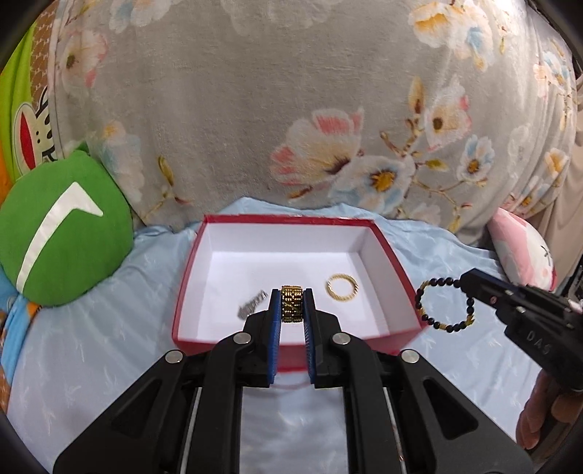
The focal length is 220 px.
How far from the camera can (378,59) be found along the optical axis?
0.29 metres

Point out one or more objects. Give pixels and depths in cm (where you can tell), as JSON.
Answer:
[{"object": "dark beaded bracelet", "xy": [442, 306]}, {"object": "red box", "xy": [386, 248], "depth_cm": 38.0}, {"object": "gold ring-shaped bangle", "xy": [342, 287]}, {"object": "flowered blanket", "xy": [255, 109], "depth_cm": 34.4}, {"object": "wide gold band", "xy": [291, 304]}, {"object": "green cushion", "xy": [62, 237]}]

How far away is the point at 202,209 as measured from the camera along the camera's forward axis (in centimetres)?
47.1

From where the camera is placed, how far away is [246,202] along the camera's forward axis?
478 mm

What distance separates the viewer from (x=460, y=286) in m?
0.14

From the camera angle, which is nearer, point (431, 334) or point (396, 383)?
point (396, 383)

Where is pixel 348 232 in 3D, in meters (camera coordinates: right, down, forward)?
(0.116, -0.009, 0.443)

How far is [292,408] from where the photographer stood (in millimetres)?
225

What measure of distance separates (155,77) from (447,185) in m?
0.72

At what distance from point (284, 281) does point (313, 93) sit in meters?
0.34

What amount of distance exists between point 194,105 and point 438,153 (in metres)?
0.55

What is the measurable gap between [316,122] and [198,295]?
361mm

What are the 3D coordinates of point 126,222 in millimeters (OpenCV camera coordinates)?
(-365, -32, 398)

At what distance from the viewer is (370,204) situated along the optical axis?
0.53 meters

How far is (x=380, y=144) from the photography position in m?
0.42

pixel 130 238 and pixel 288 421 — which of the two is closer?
pixel 288 421

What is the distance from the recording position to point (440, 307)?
38.7 centimetres

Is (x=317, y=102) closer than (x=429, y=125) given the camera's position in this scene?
Yes
